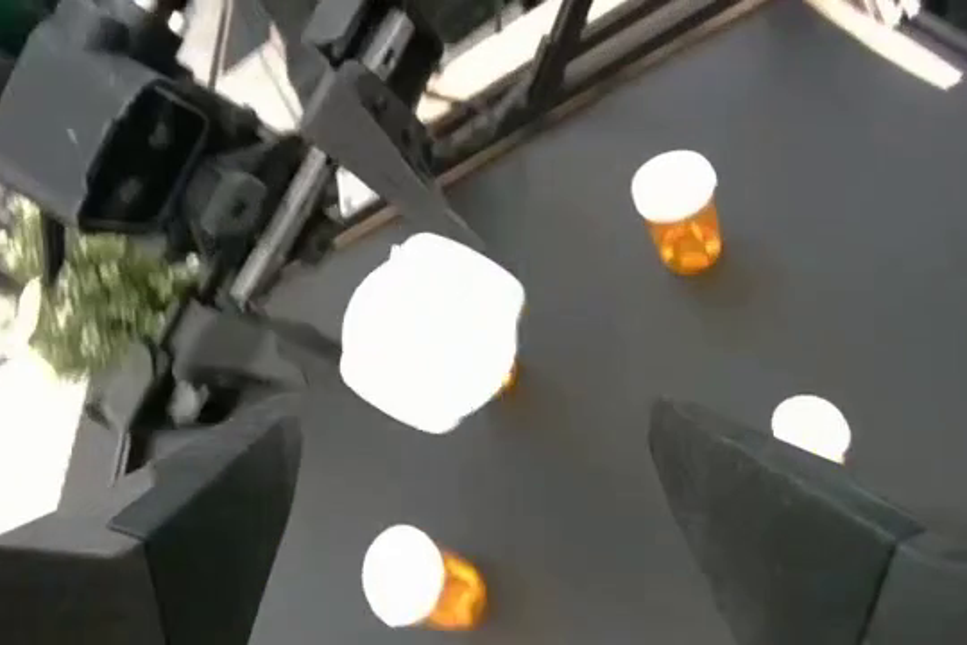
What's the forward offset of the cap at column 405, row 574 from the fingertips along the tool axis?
Roughly 143 millimetres ahead of the tips.
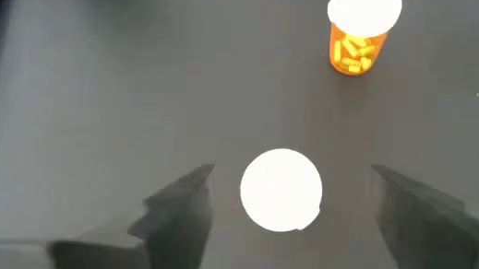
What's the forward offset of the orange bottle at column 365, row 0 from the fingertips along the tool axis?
Roughly 117 millimetres ahead of the tips.
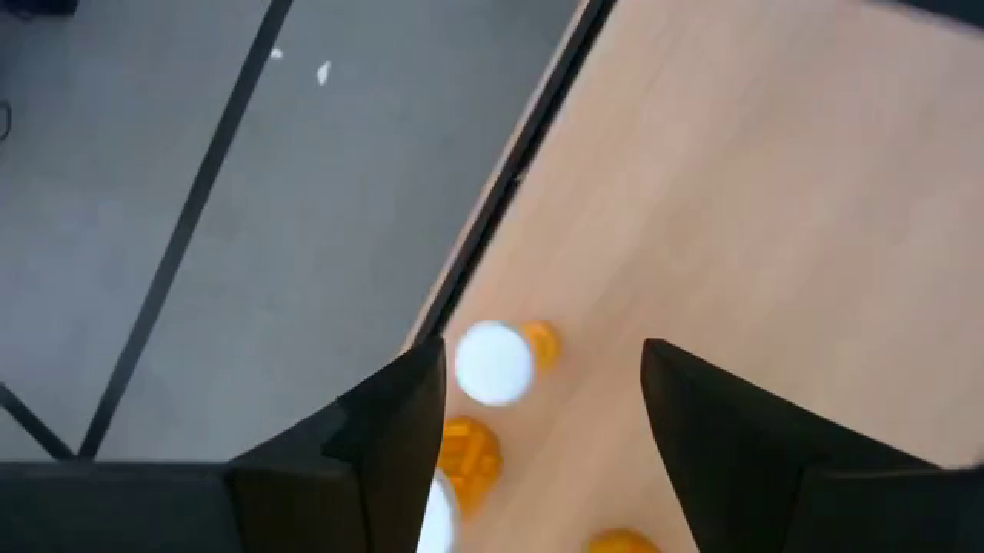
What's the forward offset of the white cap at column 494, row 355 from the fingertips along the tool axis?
Roughly 43 millimetres ahead of the tips.
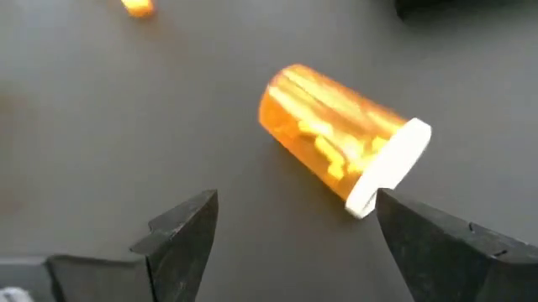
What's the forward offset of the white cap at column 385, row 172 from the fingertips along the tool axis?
Roughly 6 millimetres ahead of the tips.
